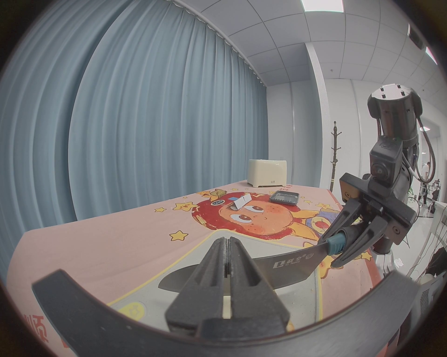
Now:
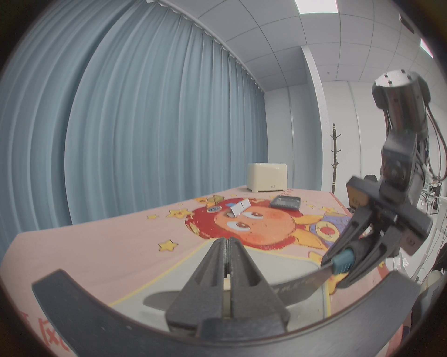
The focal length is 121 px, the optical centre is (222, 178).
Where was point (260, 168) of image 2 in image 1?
[261, 164]
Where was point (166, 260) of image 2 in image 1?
[178, 248]
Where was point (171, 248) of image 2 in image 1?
[181, 237]
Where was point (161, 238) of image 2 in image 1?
[171, 229]
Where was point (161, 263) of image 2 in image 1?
[174, 251]
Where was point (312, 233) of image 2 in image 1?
[307, 226]
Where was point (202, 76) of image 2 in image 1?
[204, 71]
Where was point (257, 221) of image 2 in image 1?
[258, 214]
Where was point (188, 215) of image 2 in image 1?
[194, 208]
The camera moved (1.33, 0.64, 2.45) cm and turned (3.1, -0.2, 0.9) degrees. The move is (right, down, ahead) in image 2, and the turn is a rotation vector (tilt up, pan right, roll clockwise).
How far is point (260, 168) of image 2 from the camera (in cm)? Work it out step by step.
Same point in image 1: (261, 164)
Lens distortion: small
Corrected for the turn = (261, 164) rotated by (-3.1, 0.2, -0.9) degrees = (261, 170)
Parallax in y = 170 - 168 = 2 px, too small to triangulate
Estimated depth: about 62.7 cm
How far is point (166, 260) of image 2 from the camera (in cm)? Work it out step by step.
Same point in image 1: (178, 248)
Lens distortion: too large to triangulate
Estimated depth: about 15.5 cm
